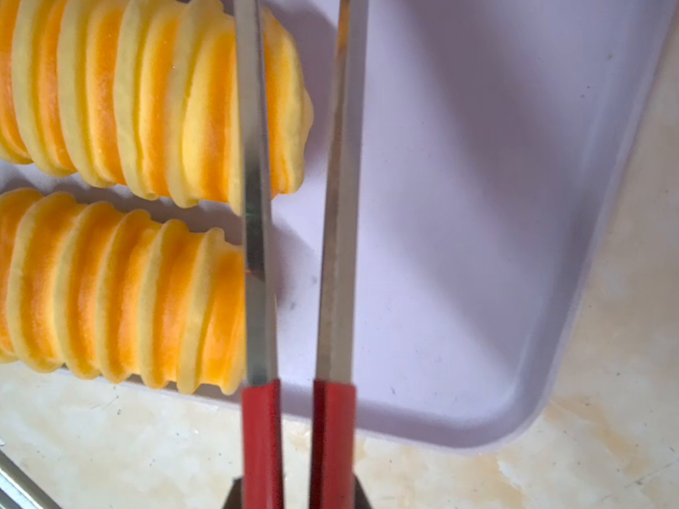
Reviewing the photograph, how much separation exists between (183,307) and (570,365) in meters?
0.163

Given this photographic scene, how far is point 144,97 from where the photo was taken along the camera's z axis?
13.4 cm

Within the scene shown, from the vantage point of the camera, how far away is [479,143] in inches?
6.97

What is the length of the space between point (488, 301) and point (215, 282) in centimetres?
11.1

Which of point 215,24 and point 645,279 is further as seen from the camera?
point 645,279

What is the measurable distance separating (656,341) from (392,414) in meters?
0.112

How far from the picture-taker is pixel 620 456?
21.1cm

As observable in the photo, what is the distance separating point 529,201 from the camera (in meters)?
0.182

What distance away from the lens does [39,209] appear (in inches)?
6.08

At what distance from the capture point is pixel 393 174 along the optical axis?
0.180 m

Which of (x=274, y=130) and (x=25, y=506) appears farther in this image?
(x=25, y=506)

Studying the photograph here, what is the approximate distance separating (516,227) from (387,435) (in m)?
0.098

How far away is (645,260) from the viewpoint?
19.1cm

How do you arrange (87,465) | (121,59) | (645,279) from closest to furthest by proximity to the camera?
(121,59)
(645,279)
(87,465)

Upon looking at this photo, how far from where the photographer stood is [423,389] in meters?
0.201

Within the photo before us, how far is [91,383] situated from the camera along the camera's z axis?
0.667ft

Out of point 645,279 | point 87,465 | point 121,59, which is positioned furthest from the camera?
point 87,465

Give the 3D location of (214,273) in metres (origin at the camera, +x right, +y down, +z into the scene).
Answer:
(-0.045, 0.006, 0.155)

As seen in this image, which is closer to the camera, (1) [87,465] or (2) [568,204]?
(2) [568,204]

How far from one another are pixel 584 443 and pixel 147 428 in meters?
0.202

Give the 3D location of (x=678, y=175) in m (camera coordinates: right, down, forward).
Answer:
(0.127, -0.028, 0.183)

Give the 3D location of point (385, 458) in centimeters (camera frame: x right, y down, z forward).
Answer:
(2.1, 9.0, 21.2)

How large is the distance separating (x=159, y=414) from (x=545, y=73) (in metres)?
0.213
